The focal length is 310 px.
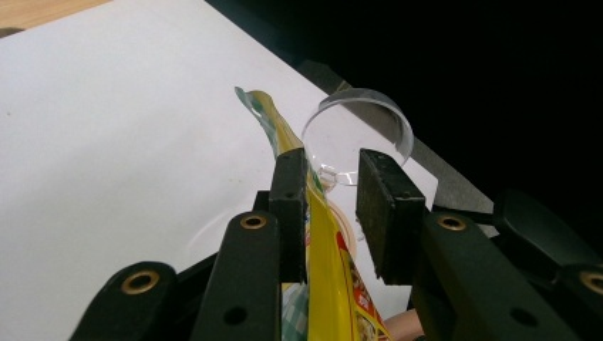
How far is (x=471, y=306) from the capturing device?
0.051 metres

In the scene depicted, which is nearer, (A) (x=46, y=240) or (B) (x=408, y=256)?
(B) (x=408, y=256)

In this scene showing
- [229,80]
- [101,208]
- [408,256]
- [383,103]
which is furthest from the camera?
[229,80]

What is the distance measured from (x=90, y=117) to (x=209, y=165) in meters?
0.123

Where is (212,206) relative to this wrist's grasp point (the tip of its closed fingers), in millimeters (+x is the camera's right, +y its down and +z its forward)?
(-98, 30, 196)

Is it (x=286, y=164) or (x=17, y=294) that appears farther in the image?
(x=17, y=294)

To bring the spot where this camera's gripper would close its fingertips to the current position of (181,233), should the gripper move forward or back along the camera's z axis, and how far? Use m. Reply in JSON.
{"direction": "forward", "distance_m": 0.171}

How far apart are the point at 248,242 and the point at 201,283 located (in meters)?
0.015

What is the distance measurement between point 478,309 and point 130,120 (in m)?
0.345

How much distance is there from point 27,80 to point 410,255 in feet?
1.231

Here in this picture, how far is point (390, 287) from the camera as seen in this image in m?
0.349

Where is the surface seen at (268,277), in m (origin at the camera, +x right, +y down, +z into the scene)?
(-0.006, 0.020, 0.056)

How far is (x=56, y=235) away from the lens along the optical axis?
0.243 meters

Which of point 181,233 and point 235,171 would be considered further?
point 235,171

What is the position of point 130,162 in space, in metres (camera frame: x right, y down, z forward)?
(-0.164, -0.007, 0.295)

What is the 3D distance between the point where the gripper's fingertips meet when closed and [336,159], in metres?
0.121

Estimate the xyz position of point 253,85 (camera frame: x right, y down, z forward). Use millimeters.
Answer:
(-62, -113, 414)

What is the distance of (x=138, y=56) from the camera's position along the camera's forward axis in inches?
14.16

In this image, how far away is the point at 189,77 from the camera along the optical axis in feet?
1.234

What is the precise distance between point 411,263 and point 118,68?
0.373m

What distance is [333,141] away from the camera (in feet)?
0.744

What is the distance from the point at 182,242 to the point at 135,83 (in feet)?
0.621

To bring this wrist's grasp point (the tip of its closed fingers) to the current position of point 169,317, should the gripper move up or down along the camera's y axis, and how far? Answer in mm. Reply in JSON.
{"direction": "down", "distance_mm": 21}

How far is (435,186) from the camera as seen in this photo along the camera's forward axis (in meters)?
0.469

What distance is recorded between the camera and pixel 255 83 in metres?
0.418

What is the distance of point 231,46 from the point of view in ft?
1.424

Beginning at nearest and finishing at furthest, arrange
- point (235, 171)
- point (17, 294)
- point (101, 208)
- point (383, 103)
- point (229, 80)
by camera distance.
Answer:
point (383, 103) < point (17, 294) < point (101, 208) < point (235, 171) < point (229, 80)
